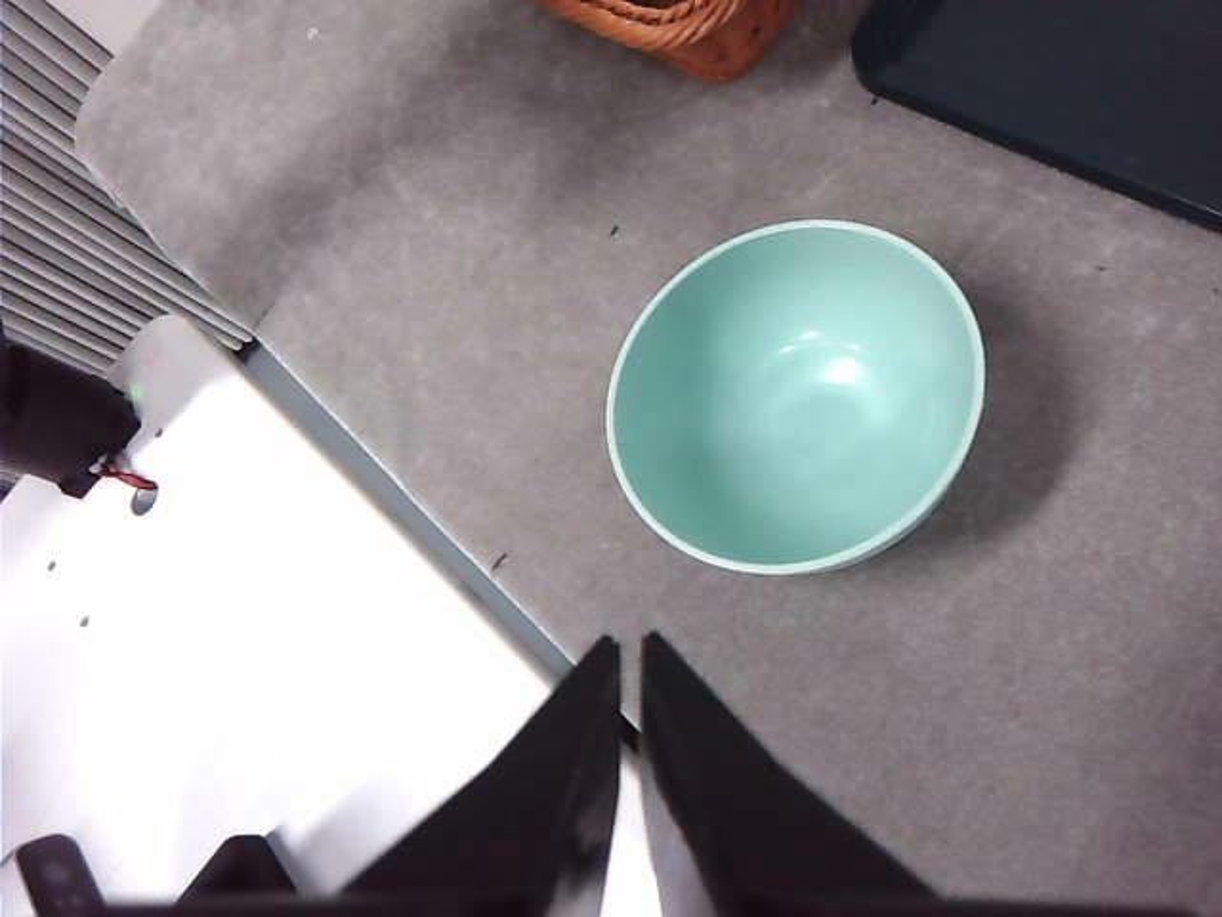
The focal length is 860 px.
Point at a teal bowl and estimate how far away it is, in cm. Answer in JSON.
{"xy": [795, 400], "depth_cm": 32.6}
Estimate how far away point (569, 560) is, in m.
0.346
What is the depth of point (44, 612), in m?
0.466
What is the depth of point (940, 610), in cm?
28.3
